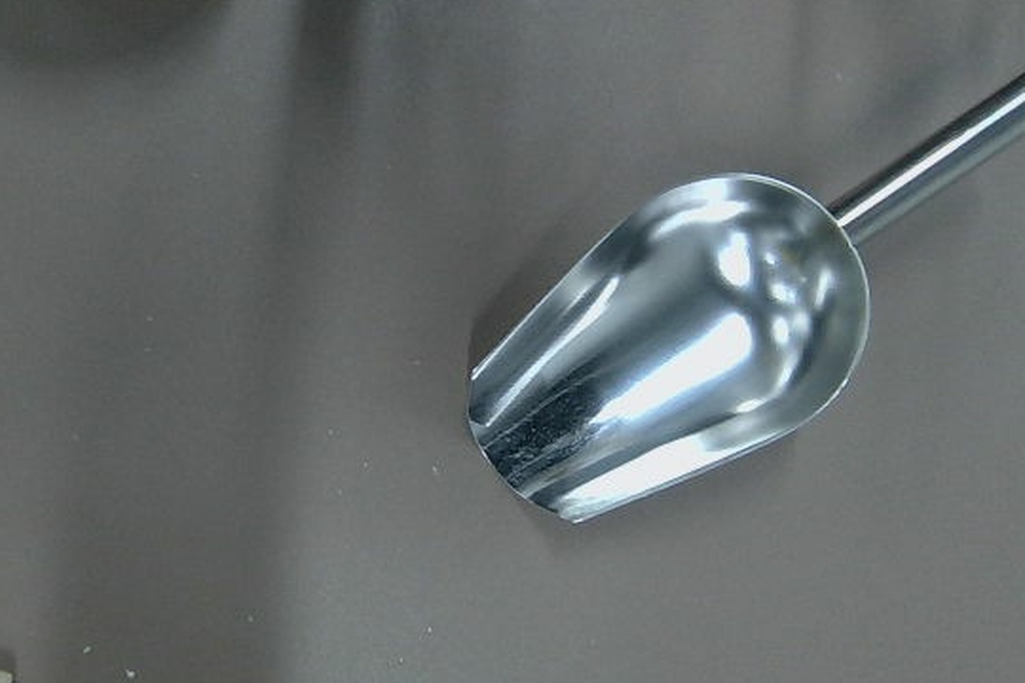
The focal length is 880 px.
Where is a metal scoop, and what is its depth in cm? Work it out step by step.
Position in the image: (676, 350)
Endpoints: (714, 177), (818, 413)
Apparent size = sqrt((818 - 714)^2 + (413 - 177)^2) = 258 px
Real size ≈ 9.4 cm
Distance from the camera = focal length * real size / apparent size = 880 * 9.4 / 258 = 32.1 cm
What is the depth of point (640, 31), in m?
0.350
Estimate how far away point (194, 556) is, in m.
0.345
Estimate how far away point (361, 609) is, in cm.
34.8
